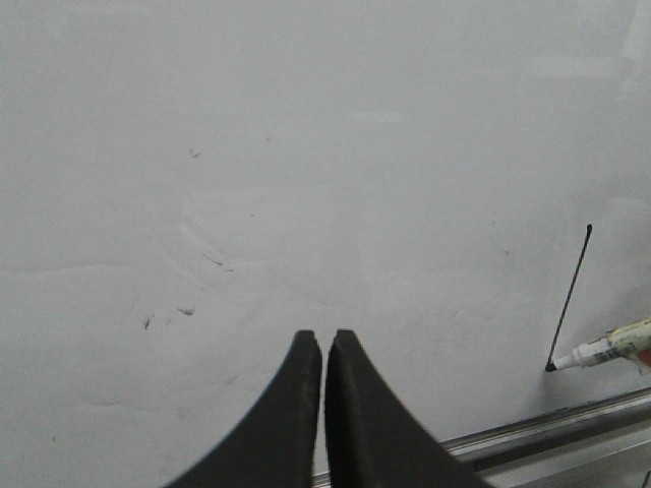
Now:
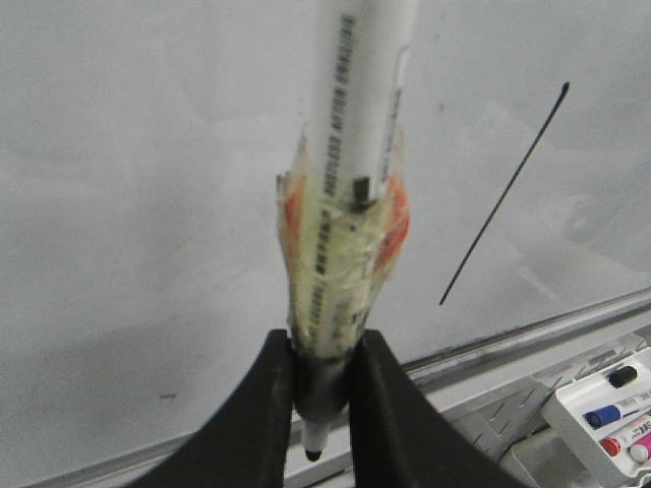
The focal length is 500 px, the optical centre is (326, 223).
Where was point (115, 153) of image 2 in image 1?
[355, 299]
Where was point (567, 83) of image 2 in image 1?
[589, 224]
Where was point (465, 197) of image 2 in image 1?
[538, 298]
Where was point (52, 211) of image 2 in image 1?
[332, 327]
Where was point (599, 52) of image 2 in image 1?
[601, 204]
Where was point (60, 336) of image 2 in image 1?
hidden
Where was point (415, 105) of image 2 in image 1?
[490, 254]
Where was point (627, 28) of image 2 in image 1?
[616, 188]
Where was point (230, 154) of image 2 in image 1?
[400, 292]
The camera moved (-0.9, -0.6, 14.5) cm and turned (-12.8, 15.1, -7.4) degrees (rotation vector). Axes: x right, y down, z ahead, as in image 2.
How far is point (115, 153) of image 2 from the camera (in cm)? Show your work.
Same point in image 1: (355, 299)
Lens distortion: small
Corrected for the turn = (355, 299) rotated by (12.8, -15.1, 7.4) degrees = (219, 181)
Disparity in x = 219 − 115 = 104 px
Pixels from centre = 219 − 326 = -107 px
Depth = (focal length × move right − pixels from centre × move ahead) / disparity = (500 × (-0.9) − (-107) × 14.5) / 104 = (-450 − (-1551.5)) / 104 = 1101.5 / 104 = 10.6 cm
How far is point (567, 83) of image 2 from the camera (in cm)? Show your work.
Same point in image 1: (589, 224)
Lens distortion: small
Corrected for the turn = (589, 224) rotated by (12.8, -15.1, 7.4) degrees = (446, 139)
Disparity in x = 446 − 567 = -121 px
Pixels from centre = 446 − 326 = 120 px
Depth = (focal length × move right − pixels from centre × move ahead) / disparity = (500 × (-0.9) − 120 × 14.5) / (-121) = (-450 − 1740) / (-121) = -2190 / (-121) = 18.1 cm
